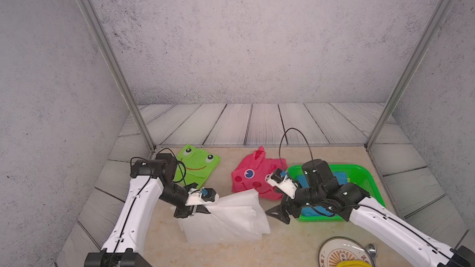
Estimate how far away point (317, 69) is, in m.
0.954
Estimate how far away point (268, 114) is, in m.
1.127
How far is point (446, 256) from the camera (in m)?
0.417
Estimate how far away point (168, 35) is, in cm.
85.3
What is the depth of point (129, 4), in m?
0.780
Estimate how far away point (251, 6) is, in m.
0.790
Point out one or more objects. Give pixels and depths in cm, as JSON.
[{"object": "round patterned plate", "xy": [334, 251], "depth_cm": 86.5}]
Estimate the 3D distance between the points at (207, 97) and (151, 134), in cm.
39.1
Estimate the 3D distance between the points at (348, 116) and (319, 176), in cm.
68.5
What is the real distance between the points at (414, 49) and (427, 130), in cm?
31.3
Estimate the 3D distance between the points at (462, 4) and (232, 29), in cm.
74.1
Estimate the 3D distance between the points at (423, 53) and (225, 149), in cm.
93.4
